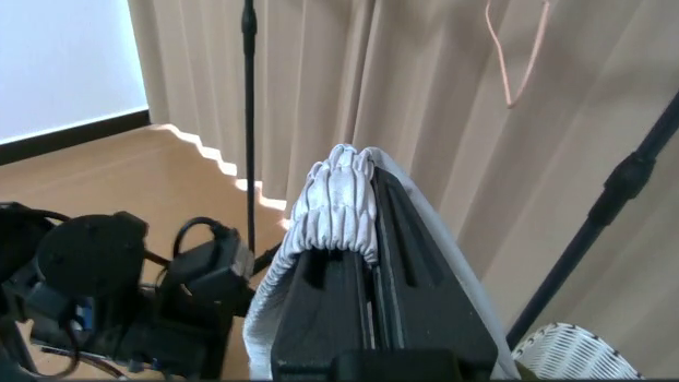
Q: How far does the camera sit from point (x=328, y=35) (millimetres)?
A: I'd say 851 millimetres.
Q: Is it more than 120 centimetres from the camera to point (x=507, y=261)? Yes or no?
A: No.
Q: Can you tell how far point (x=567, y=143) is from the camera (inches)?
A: It's roughly 25.8 inches from the lens.
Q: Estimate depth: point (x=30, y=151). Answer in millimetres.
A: Close to 1670 millimetres.
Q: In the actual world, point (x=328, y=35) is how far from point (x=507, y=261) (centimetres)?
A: 68.7 centimetres
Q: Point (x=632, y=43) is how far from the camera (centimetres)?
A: It's about 54.7 centimetres away.
